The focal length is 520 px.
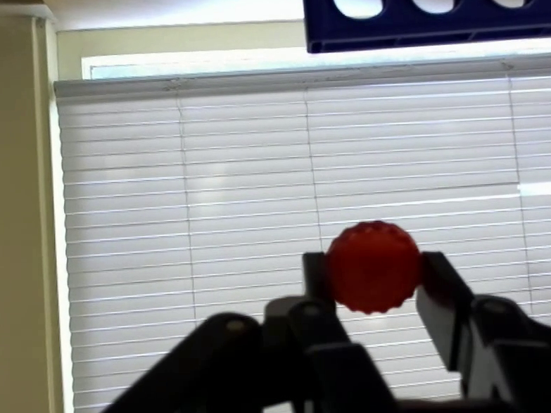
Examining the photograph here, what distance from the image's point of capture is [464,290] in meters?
0.135

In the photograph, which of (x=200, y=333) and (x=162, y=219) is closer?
(x=200, y=333)

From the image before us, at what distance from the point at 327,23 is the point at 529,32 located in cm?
9.6

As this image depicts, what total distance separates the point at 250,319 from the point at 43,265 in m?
0.693

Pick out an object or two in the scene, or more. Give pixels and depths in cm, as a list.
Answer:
- red disc (374,266): 15.9 cm

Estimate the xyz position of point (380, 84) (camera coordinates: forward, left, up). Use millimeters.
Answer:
(814, -165, 192)

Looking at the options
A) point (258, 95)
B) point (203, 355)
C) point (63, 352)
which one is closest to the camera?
point (203, 355)

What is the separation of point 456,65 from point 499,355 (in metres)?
0.807

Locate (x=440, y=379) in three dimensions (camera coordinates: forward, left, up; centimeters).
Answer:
(76.1, -24.7, -25.9)

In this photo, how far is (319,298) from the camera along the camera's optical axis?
0.132 metres

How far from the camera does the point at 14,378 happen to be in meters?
0.714

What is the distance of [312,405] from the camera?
0.336ft

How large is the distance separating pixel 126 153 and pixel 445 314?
69.4cm

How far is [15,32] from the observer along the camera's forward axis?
761 mm

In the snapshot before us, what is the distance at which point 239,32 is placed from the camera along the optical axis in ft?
2.690

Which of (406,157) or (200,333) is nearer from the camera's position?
(200,333)

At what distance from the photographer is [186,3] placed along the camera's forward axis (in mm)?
709

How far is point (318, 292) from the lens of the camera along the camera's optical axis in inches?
5.36
